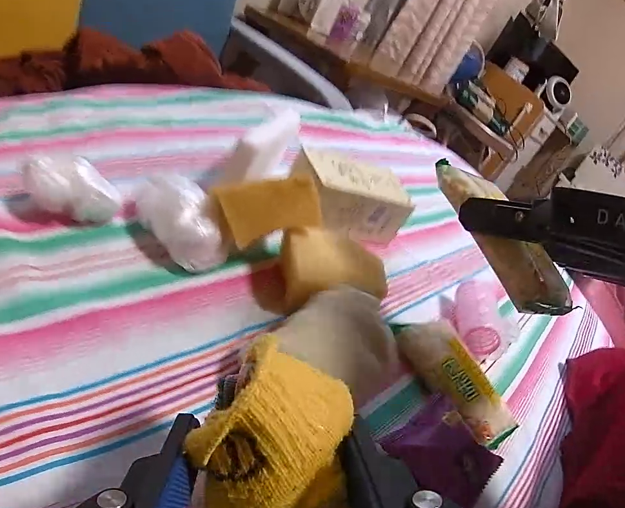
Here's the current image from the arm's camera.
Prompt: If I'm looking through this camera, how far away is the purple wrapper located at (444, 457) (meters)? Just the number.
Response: 0.181

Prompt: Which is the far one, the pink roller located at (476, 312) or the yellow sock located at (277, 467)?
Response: pink roller

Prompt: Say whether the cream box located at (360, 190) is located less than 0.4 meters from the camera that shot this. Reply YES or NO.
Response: YES.

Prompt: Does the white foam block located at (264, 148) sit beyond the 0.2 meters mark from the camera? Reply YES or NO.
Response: YES.

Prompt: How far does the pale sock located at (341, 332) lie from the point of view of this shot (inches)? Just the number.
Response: 7.6

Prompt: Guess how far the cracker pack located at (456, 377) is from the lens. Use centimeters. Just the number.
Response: 23.8

